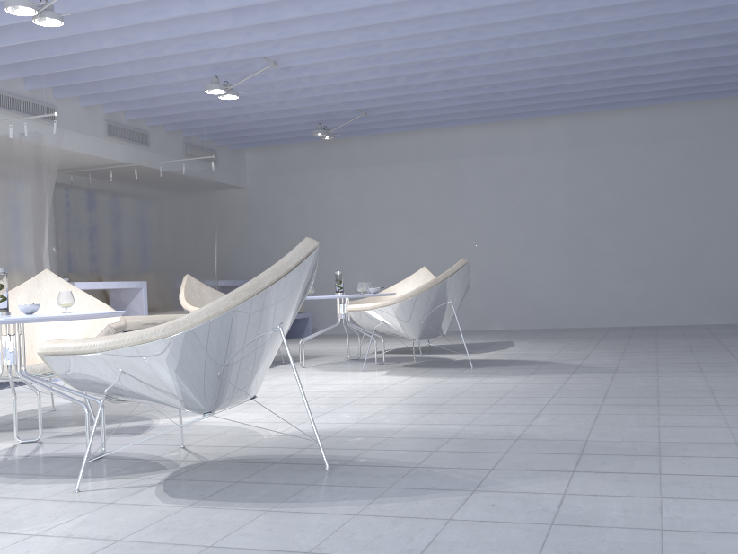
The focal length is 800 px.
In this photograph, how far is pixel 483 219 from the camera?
9725 mm

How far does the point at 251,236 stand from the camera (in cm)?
1081

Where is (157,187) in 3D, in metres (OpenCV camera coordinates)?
(-2.17, -0.92, 8.30)

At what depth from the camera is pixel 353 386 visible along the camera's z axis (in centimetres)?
475

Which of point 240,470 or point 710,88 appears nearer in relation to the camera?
point 240,470

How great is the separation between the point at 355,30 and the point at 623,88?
11.0ft

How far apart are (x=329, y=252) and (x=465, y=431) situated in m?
7.41

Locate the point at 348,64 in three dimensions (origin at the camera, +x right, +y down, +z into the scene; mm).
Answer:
(-171, -1823, 6837)

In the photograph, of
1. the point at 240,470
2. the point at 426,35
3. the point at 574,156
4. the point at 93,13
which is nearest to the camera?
the point at 240,470

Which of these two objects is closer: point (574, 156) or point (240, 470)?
point (240, 470)

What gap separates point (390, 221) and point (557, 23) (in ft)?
14.9

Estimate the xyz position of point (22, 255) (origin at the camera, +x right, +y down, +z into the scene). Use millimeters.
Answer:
(-2594, -162, 6090)

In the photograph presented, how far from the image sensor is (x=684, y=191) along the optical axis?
8.93 m

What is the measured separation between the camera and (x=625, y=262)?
360 inches

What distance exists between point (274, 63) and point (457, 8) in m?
1.72

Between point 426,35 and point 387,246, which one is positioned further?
point 387,246

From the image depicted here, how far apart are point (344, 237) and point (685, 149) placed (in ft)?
14.0

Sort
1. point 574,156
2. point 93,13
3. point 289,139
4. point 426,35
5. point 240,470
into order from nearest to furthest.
1. point 240,470
2. point 93,13
3. point 426,35
4. point 574,156
5. point 289,139

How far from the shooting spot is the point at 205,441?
126 inches

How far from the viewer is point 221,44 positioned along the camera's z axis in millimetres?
6064

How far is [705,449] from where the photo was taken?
2.59 meters

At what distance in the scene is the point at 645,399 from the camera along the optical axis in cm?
371

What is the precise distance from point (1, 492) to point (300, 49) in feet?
14.7
